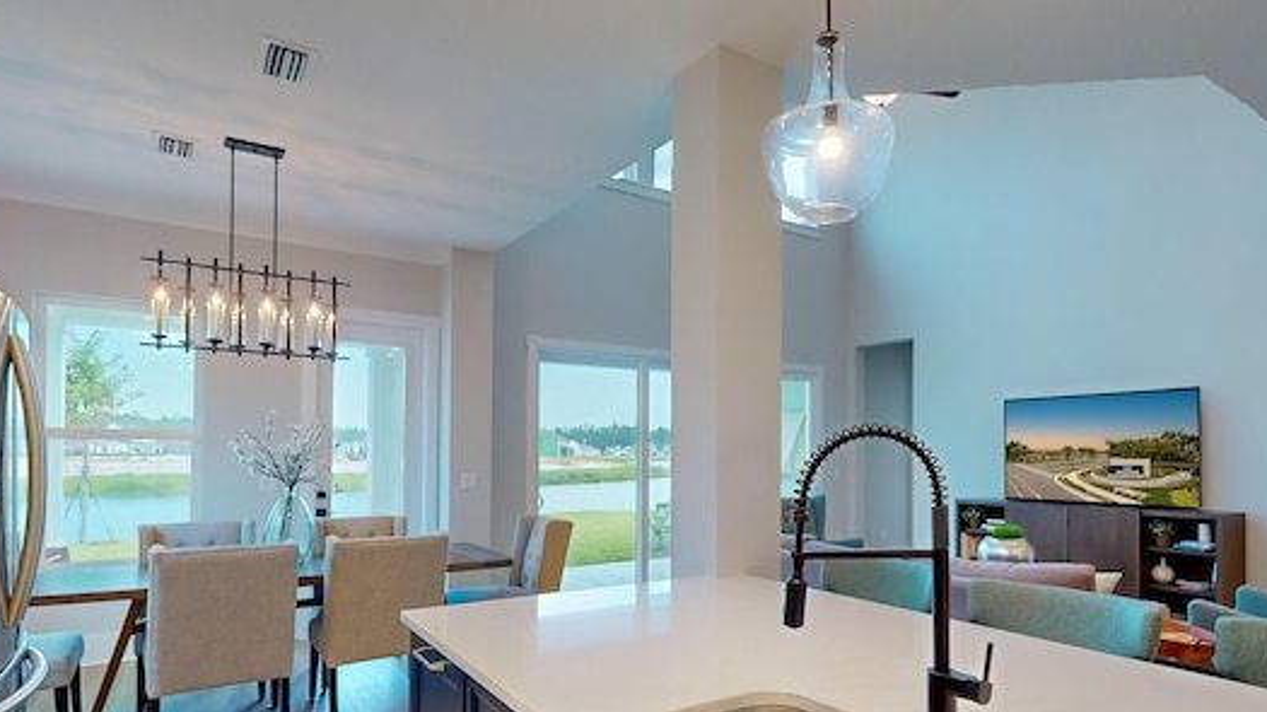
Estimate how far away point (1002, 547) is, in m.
3.872
